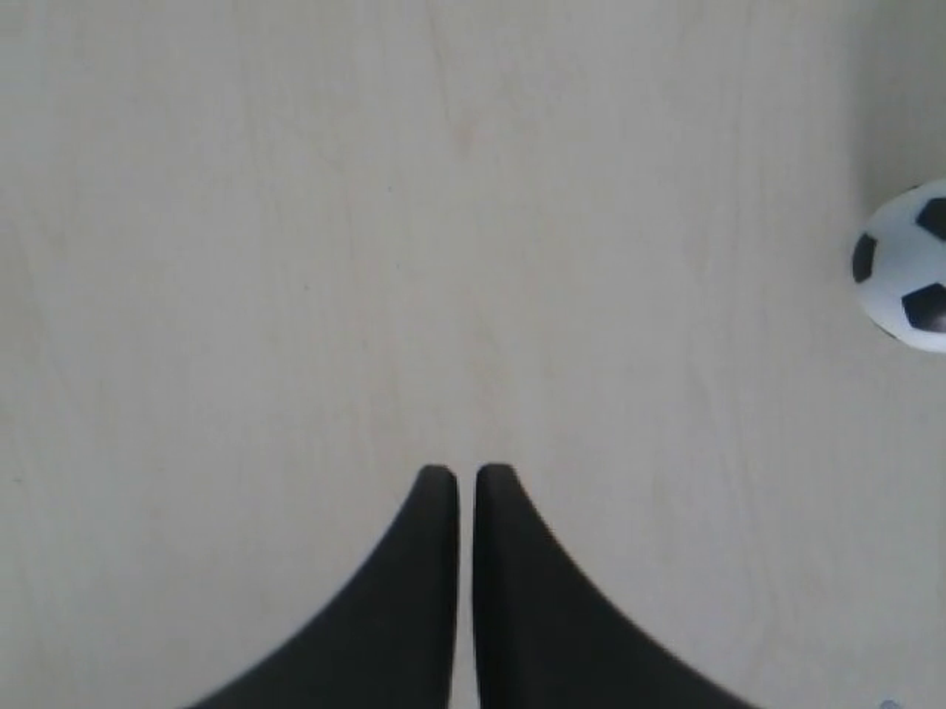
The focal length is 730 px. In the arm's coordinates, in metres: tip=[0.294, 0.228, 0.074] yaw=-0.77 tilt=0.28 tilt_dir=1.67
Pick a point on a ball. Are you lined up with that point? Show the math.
Ball: pixel (905, 266)
Where the gripper would land: (527, 393)
Error right in the image ≈ 0.078 m
Error up in the image ≈ 0.041 m
Image right, in the arm's axes = (cos(yaw), sin(yaw)) = (cos(-0.77), sin(-0.77)) = (0.718, -0.696)
Image up, in the arm's axes = (-sin(yaw), cos(yaw)) = (0.696, 0.718)
Move = error right × image right + error up × image up = 0.078 × (0.718, -0.696) + 0.041 × (0.696, 0.718) = (0.085, -0.025) m
Target = tip + move = (0.294, 0.228) + (0.085, -0.025) = (0.379, 0.203) m
Length of the move = √(0.085² + (-0.025)²) = 0.089 m
Lined up (within 0.02 m)? 0.089 ≥ 0.02, so no
